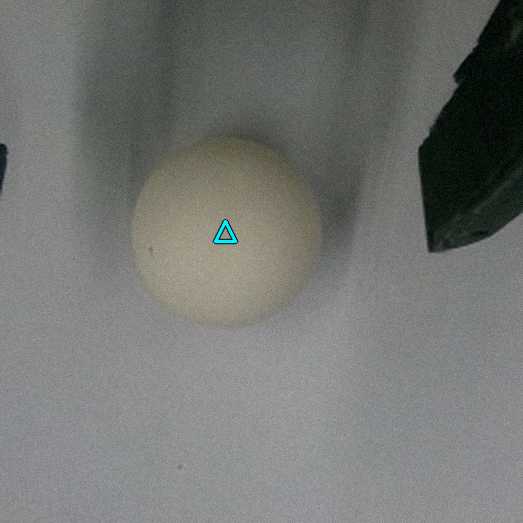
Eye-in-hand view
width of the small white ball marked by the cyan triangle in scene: 1.5 in
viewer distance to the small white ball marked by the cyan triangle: 3.4 in
